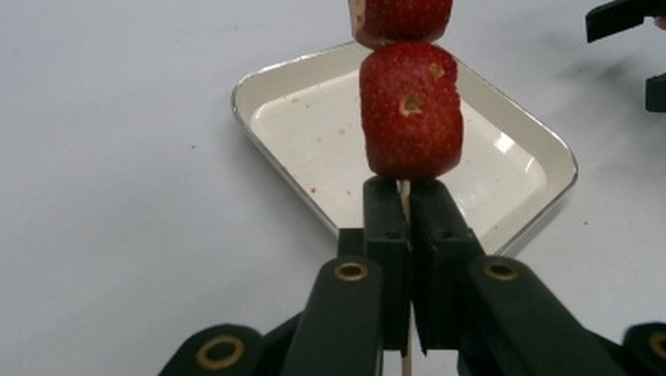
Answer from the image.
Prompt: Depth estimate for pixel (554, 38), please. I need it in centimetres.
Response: 34.7cm or so.

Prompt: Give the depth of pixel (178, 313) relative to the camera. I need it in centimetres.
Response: 15.5cm, roughly.

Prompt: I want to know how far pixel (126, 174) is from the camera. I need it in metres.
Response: Roughly 0.189m from the viewpoint.

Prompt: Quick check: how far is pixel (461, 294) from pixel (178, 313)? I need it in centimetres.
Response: It comes to 11.8cm.

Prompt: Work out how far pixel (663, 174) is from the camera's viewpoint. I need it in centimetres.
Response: 25.2cm.

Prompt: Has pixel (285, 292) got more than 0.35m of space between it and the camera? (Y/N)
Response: N

